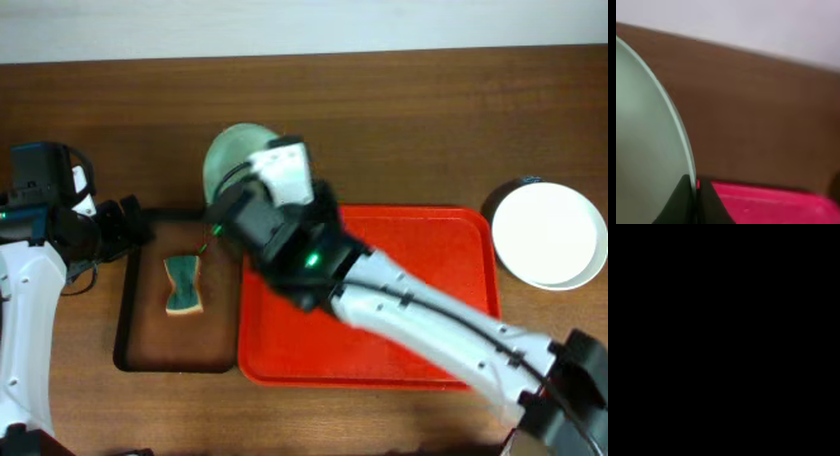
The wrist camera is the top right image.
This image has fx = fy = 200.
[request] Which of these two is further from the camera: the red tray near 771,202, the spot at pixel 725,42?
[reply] the spot at pixel 725,42
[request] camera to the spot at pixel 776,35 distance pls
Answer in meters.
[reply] 0.504 m
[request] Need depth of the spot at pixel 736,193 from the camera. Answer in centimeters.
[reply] 32.6 cm
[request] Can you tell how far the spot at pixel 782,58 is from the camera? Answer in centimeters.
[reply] 57.3 cm
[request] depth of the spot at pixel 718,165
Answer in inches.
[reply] 13.7 in
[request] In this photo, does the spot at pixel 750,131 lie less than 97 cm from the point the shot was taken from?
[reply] yes
